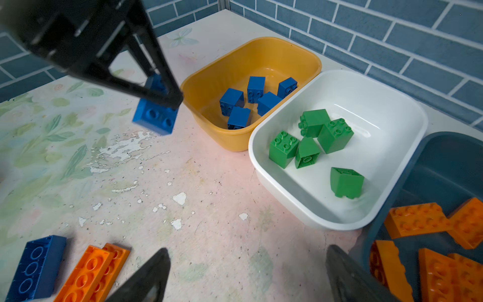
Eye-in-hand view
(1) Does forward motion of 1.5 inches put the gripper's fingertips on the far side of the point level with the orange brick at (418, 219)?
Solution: No.
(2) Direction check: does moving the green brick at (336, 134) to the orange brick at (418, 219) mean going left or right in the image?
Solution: Right.
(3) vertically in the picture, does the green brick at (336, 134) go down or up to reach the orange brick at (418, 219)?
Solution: Down.
